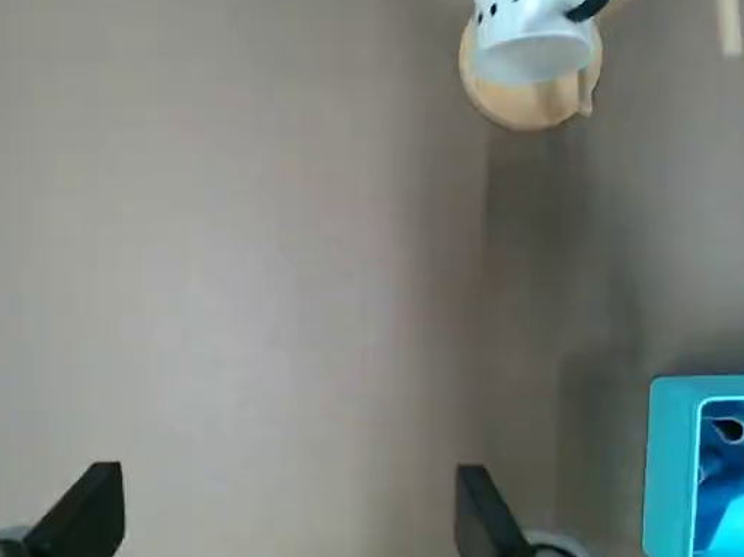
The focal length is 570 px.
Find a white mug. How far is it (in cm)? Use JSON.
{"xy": [532, 16], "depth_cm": 39.9}
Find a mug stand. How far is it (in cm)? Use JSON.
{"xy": [539, 106], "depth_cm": 60.3}
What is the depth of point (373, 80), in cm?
61.2
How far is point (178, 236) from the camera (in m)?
0.64
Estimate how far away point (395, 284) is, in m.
0.64
